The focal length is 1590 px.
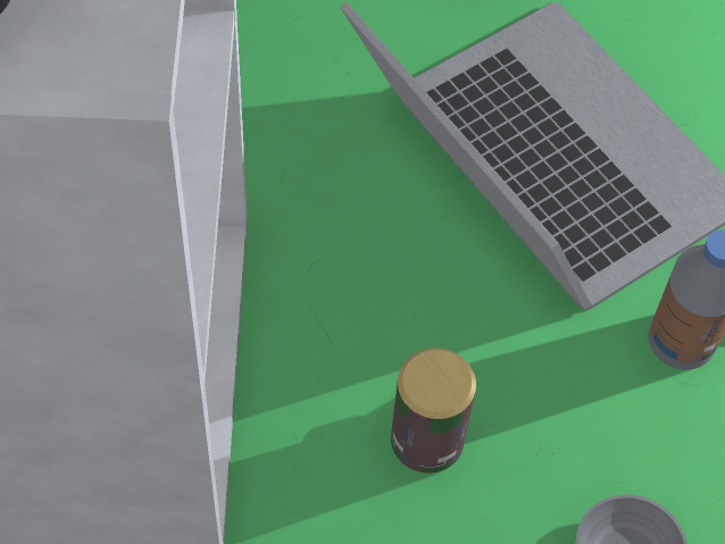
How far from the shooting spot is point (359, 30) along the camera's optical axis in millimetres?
1437

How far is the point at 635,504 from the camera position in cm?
139.0

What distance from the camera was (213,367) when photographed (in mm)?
1446

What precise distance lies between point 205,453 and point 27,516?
0.200 m

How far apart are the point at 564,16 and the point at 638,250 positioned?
0.293m

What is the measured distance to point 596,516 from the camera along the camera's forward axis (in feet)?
4.543

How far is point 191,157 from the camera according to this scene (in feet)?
3.860

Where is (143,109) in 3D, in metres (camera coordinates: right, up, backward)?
(-0.111, 0.082, -0.804)

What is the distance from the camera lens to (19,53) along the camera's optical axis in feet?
2.689

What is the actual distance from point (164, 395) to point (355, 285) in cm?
46.5

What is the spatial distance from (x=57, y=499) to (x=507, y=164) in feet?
1.918

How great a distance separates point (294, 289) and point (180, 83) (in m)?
0.347

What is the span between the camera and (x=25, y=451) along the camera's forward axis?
3.798 feet

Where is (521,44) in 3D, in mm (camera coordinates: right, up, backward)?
(165, 237, -1654)

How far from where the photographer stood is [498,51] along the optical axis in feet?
5.409

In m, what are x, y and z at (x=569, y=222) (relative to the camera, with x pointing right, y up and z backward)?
(0.202, 0.049, -1.543)

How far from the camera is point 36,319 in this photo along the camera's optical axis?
0.984 meters
